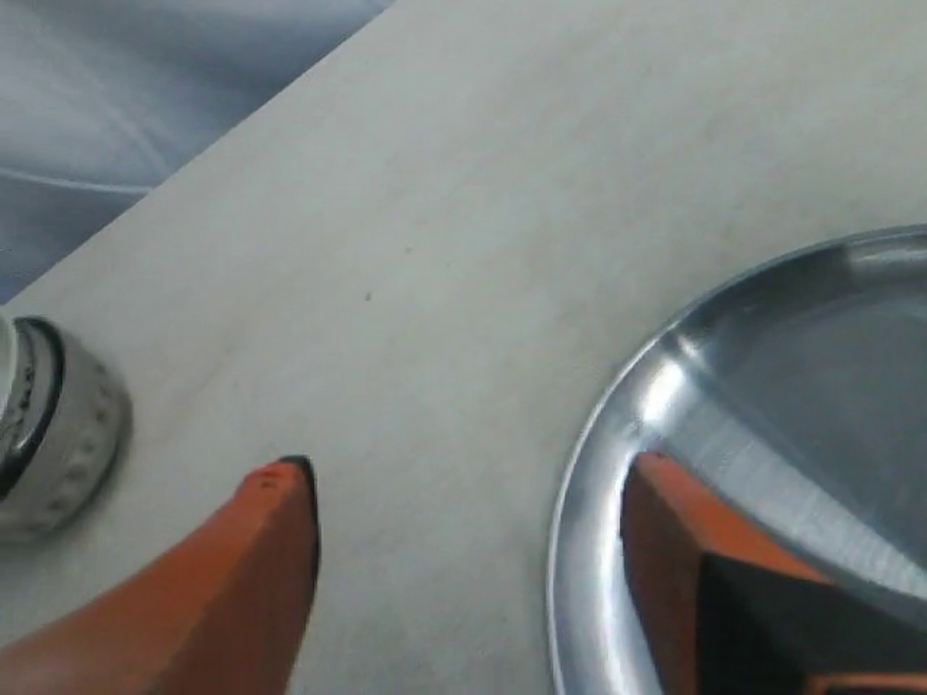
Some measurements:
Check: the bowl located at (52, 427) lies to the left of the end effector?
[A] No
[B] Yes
B
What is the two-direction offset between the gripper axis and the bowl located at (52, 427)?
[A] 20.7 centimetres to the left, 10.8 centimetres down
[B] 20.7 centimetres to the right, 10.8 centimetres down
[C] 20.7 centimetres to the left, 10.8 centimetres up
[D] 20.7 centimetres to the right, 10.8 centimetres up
A
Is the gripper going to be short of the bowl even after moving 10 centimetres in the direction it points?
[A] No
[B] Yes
B
